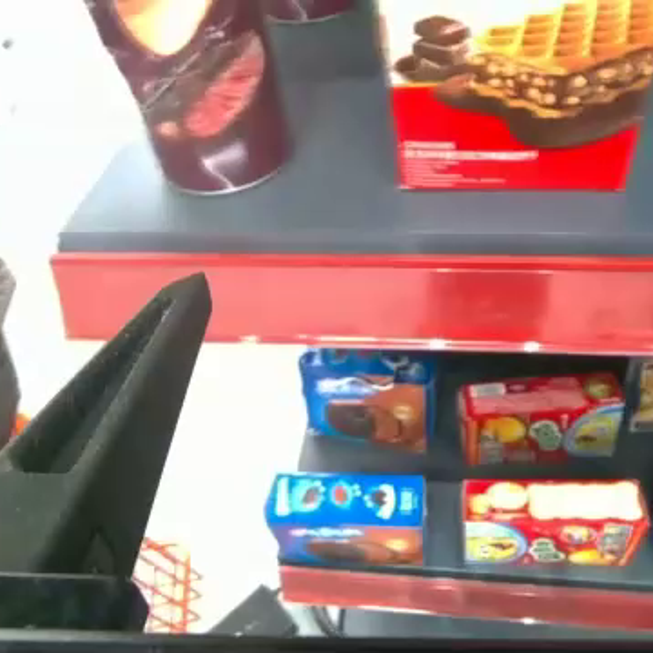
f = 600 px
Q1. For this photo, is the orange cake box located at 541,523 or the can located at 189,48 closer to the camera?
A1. The can

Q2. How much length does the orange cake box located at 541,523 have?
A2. Approximately 15.0cm

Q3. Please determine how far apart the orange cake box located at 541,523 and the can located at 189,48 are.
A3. Approximately 43.0cm

